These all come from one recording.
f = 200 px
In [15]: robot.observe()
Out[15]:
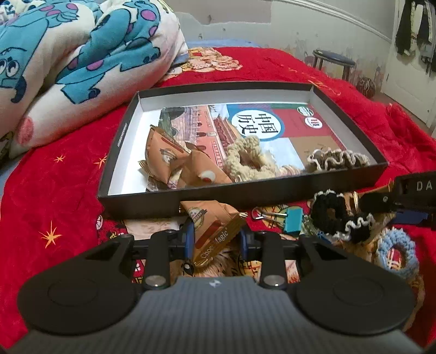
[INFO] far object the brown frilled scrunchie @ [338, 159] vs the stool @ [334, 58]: The stool.
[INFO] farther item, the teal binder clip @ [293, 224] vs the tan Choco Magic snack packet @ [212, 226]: The teal binder clip.
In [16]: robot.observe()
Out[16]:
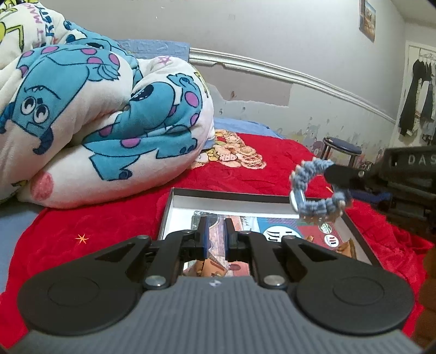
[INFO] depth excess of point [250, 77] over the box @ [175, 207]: 80 cm.
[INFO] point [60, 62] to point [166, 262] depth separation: 16 cm.
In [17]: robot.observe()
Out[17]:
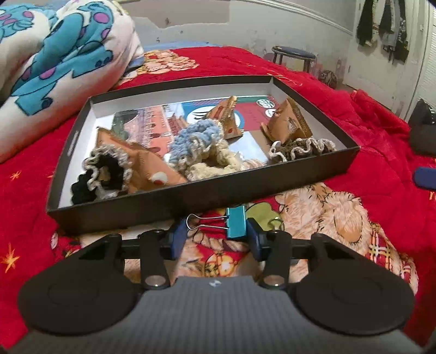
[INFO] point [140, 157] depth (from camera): 15 cm.
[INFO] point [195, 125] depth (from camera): 20 cm.
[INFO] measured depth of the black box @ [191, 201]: 16 cm.
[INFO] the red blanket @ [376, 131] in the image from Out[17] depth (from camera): 30 cm.
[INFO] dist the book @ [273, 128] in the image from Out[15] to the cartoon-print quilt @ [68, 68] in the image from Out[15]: 39 cm.
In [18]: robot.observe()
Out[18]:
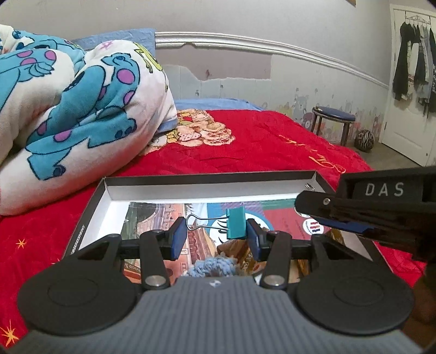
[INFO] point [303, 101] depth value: 136 cm.
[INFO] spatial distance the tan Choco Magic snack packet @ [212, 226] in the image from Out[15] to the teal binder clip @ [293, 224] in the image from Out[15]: 9 cm.
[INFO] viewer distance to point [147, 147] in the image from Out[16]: 34 cm.
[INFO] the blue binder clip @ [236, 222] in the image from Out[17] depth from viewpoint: 15 cm.
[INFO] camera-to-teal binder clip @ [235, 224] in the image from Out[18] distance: 14 cm.
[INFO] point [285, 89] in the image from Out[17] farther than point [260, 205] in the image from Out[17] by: 13 cm.
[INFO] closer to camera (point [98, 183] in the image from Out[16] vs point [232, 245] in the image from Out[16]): Point [232, 245] in the image from Out[16].
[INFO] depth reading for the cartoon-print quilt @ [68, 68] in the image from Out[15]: 27 cm.
